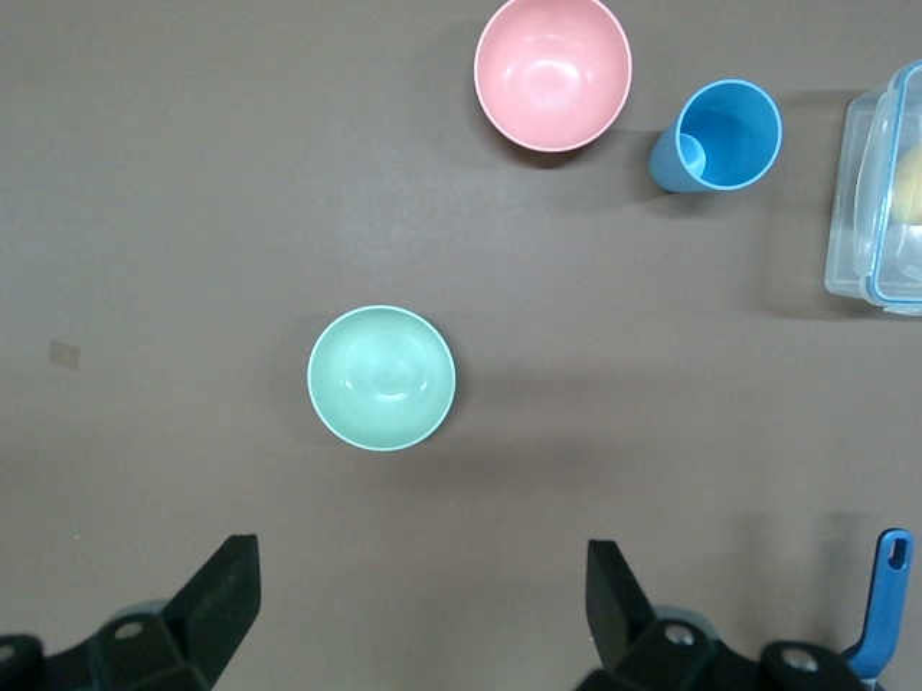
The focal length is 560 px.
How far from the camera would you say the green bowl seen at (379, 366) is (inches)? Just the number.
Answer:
21.5
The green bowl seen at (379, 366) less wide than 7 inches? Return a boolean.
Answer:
True
